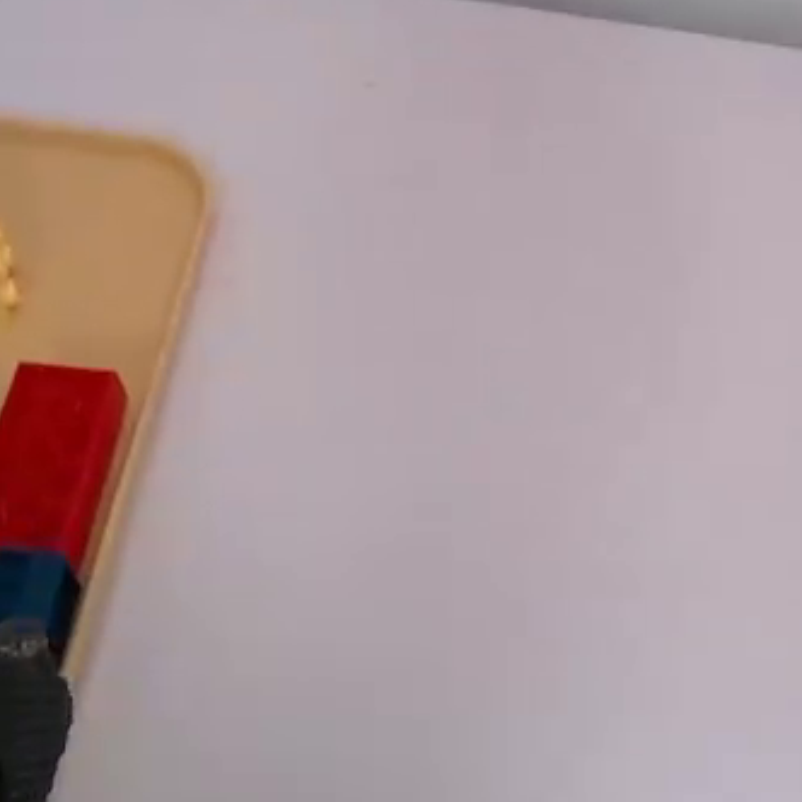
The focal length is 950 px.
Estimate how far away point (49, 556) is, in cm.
26.4
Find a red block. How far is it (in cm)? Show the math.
Pixel: (47, 460)
Edge pixels: (19, 546), (70, 367)
Span in the image = sqrt((70 - 19)^2 + (546 - 367)^2) = 186 px
Real span: about 5.9 cm
Distance = focal length * real span / span in the image = 950 * 5.9 / 186 = 30.1 cm
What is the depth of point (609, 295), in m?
0.38
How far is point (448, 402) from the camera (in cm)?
34.2
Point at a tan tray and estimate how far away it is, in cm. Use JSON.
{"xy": [100, 213], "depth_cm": 36.3}
